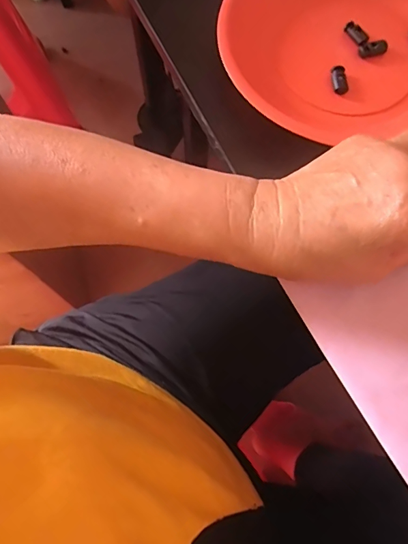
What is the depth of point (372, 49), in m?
0.325
